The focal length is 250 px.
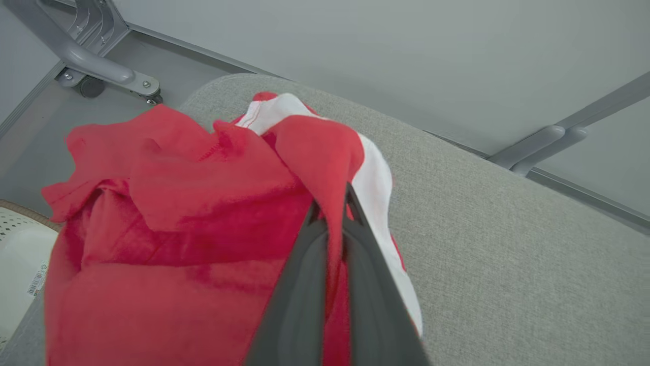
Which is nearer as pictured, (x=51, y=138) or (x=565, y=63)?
(x=565, y=63)

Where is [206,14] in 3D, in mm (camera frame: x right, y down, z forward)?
(-212, -295, 442)

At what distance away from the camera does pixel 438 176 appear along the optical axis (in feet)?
0.621

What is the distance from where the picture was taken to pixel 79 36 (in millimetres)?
509

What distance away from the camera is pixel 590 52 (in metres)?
0.309

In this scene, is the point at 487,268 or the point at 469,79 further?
the point at 469,79

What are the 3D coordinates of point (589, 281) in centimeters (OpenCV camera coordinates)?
(20.3, 8.0, 17.6)

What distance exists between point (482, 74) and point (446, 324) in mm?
398

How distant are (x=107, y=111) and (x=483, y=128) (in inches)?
31.32

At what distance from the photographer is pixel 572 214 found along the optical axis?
0.648ft

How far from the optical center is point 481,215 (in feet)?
0.596

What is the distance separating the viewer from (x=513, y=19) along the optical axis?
0.306m

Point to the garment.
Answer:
[177,203]

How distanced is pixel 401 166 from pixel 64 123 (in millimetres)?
695

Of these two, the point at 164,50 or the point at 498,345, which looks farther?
the point at 164,50

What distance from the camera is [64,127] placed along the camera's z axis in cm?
50.0

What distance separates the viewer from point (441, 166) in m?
0.193

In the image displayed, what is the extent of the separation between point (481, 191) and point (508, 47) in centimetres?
28.7
